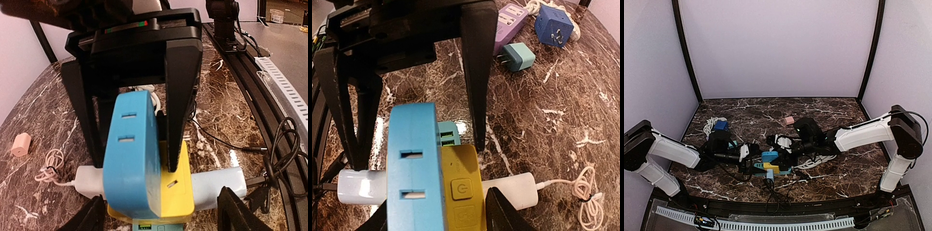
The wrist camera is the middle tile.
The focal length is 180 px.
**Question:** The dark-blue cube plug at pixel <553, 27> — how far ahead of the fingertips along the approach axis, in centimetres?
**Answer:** 25.8 cm

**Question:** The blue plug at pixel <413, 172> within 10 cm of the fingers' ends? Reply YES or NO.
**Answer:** YES

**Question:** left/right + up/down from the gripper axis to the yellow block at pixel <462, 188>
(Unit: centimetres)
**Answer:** 0.9 cm right, 0.3 cm up

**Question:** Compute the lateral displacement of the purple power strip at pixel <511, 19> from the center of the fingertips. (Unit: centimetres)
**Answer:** 12.0 cm right

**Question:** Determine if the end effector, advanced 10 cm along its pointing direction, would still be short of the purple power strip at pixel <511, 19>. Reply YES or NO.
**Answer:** YES

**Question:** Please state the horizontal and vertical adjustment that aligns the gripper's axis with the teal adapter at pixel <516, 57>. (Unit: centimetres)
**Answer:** 10.3 cm right, 3.9 cm up

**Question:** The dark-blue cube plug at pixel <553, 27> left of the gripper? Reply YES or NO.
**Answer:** NO

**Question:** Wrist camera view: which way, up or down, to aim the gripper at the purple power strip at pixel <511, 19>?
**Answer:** Up

